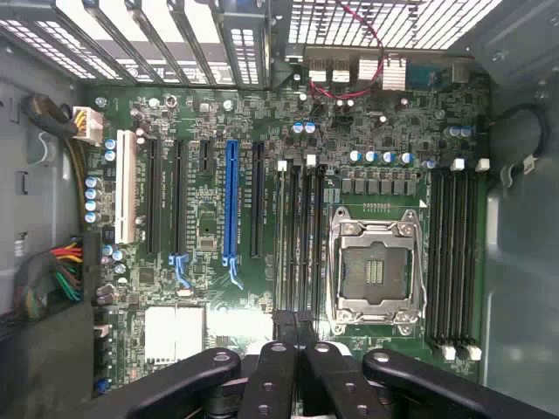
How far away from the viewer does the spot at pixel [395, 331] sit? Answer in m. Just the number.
0.279
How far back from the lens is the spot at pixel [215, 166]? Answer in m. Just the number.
0.273
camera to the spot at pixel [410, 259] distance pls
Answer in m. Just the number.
0.276
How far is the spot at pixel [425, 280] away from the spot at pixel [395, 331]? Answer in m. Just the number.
0.048
